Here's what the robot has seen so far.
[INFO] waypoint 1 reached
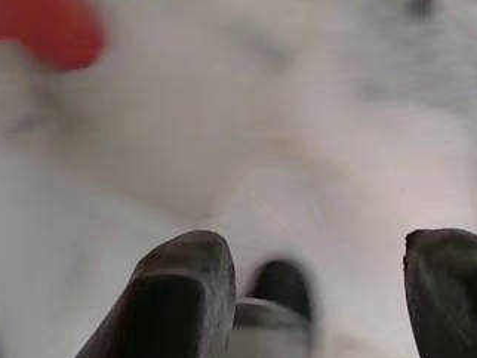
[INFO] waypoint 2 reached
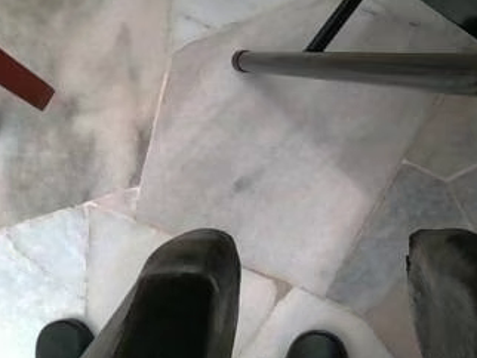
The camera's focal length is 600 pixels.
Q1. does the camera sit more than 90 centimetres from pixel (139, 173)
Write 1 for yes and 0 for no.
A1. 0

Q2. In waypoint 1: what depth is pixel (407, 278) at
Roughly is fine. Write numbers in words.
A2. ten centimetres

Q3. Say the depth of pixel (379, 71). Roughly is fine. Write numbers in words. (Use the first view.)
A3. sixty centimetres

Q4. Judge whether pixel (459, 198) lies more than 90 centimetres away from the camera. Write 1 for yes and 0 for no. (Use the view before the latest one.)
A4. 0

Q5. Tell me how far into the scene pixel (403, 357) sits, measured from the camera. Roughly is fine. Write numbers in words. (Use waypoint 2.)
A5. sixty-one centimetres

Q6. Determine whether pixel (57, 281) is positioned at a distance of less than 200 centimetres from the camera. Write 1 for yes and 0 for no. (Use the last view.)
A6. 1

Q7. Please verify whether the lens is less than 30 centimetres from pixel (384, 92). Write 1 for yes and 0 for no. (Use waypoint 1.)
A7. 0

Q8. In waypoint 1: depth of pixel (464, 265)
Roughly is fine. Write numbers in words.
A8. seven centimetres

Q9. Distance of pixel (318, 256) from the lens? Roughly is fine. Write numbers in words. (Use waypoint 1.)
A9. fifty-nine centimetres

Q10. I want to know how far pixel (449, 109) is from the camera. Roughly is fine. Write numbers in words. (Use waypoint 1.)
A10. fifty-nine centimetres

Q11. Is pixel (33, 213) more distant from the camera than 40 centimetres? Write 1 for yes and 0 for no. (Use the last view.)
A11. 1

